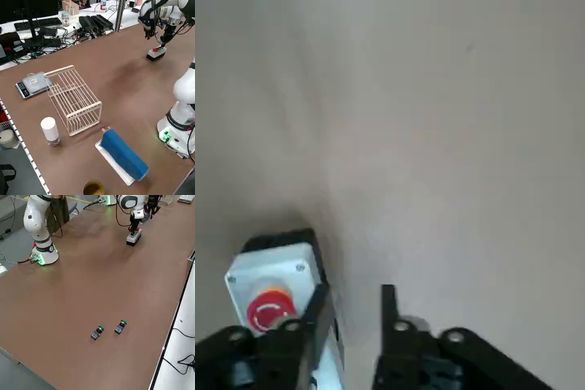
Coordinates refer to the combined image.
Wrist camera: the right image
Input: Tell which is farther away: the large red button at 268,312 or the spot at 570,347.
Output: The spot at 570,347
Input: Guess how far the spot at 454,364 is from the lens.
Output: 9.7 centimeters
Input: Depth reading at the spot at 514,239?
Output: 36.0 centimeters
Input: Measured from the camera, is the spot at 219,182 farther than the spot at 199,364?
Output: Yes
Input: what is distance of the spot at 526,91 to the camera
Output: 31.0 centimeters
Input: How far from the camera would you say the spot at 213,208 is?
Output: 29.6 centimeters
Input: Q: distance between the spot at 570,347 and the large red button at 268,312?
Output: 40.0 centimeters
